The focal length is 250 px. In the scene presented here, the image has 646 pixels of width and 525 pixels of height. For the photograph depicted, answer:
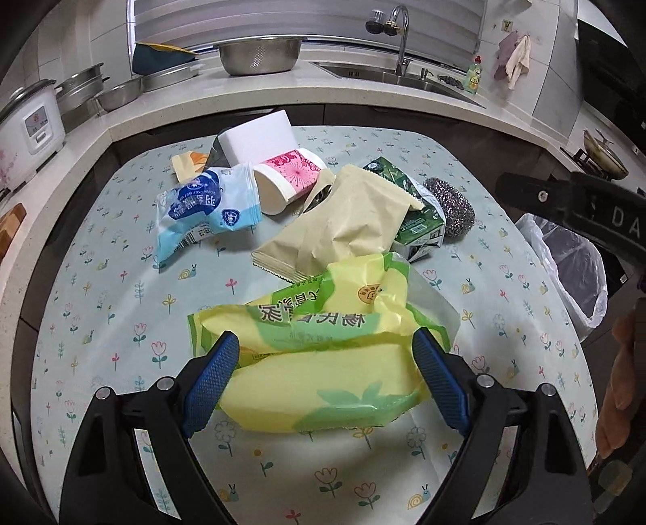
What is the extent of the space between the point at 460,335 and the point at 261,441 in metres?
0.182

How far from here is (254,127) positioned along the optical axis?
27.6 centimetres

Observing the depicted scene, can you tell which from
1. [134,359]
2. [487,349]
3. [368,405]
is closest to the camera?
[368,405]

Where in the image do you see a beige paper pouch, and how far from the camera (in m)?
(343,226), 0.189 m

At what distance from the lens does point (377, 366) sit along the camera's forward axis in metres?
0.113

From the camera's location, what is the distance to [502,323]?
19.6 centimetres

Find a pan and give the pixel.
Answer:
(606, 156)

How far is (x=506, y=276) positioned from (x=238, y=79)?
27.62 inches

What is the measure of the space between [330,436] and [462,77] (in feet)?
5.161

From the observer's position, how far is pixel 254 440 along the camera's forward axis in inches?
5.24

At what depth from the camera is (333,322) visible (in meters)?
0.119

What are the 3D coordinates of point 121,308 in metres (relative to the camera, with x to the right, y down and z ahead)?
(-0.199, 0.045, 0.181)

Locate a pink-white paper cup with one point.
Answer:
(287, 178)

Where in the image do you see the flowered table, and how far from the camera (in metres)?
[121, 307], 0.182 metres

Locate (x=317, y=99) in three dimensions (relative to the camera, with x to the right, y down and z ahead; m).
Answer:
(-0.015, -0.349, 0.452)

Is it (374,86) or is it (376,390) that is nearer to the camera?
(376,390)

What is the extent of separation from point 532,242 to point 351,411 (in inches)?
13.88

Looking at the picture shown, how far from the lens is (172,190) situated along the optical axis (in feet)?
0.658

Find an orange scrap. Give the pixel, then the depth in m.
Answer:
(190, 160), 0.290 m

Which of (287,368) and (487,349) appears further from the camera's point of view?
(487,349)

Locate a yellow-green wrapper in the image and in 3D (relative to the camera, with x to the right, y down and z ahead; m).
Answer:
[323, 364], at (0.000, 0.049, 0.113)

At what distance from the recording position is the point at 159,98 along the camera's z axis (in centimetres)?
43.3

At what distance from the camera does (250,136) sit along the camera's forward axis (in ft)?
0.897
